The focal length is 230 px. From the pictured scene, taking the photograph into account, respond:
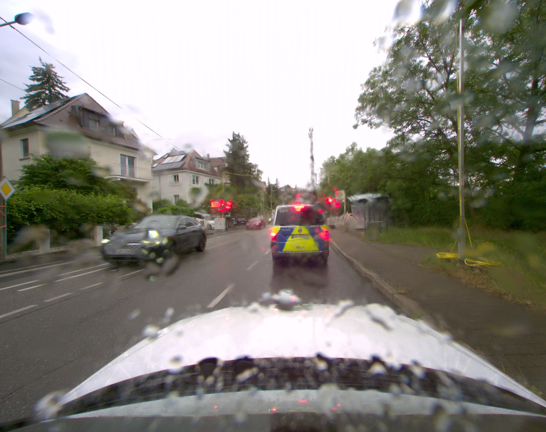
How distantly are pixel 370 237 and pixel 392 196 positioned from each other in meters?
10.6

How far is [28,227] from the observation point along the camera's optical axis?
989 cm

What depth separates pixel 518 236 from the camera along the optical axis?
913cm

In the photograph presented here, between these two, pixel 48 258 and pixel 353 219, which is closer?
pixel 48 258

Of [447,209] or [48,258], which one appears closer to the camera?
[48,258]

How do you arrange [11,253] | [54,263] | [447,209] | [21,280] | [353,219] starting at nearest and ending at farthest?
[21,280], [54,263], [11,253], [447,209], [353,219]

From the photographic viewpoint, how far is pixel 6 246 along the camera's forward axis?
862 cm

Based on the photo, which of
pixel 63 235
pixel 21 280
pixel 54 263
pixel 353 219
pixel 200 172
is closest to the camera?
pixel 21 280

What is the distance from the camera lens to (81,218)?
11840 millimetres

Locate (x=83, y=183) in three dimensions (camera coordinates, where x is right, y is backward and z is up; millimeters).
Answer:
(-11519, -15184, 1964)

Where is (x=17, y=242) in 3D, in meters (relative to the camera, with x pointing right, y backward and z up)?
(-9.65, -9.61, -0.99)

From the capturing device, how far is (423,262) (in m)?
6.03

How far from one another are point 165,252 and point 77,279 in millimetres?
2228

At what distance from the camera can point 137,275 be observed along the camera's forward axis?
649 cm

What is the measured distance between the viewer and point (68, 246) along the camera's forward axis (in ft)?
36.2

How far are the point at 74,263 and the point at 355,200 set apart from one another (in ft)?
55.0

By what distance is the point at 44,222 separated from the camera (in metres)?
10.2

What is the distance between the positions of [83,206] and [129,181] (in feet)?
42.5

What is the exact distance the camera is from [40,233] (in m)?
9.97

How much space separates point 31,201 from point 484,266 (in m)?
14.6

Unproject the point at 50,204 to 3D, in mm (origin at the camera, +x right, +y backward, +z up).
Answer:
(-9141, -10342, 452)

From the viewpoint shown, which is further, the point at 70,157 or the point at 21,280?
the point at 70,157

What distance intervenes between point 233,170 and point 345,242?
3672cm
